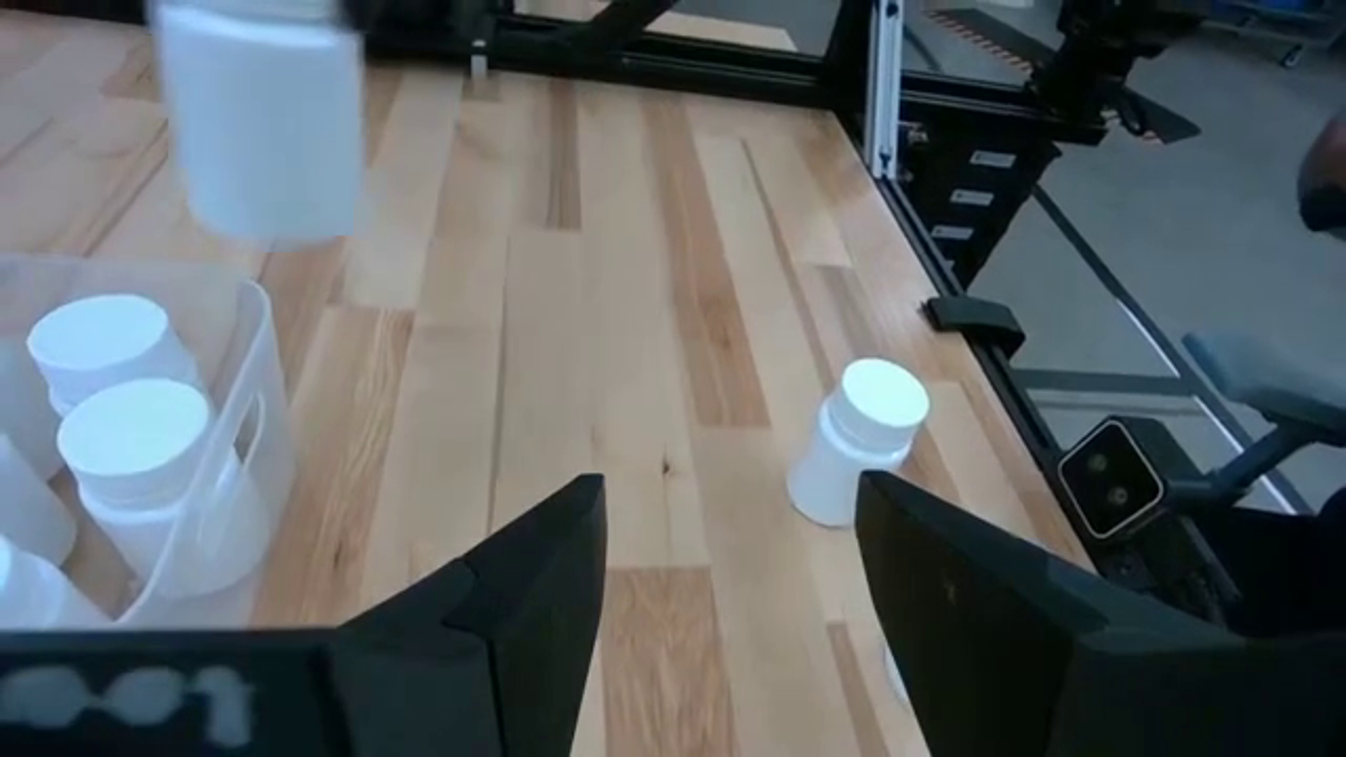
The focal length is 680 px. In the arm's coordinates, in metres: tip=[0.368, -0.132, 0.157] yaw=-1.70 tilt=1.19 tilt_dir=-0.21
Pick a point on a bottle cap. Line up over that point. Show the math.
Bottle cap: pixel (880, 400)
Spot straight below the gripper: below the image
Error right in the image ≈ 0.085 m
Error up in the image ≈ 0.122 m
Image right, in the arm's axes = (cos(yaw), sin(yaw)) = (cos(-1.70), sin(-1.70)) = (-0.129, -0.992)
Image up, in the arm's axes = (-sin(yaw), cos(yaw)) = (0.992, -0.129)
Move = error right × image right + error up × image up = 0.085 × (-0.129, -0.992) + 0.122 × (0.992, -0.129) = (0.110, -0.100) m
Target = tip + move = (0.368, -0.132) + (0.110, -0.100) = (0.478, -0.232) m
Distance to move = √(0.110² + (-0.100)²) = 0.149 m
Lined up already (within 0.02 m)? 0.149 ≥ 0.02, so no
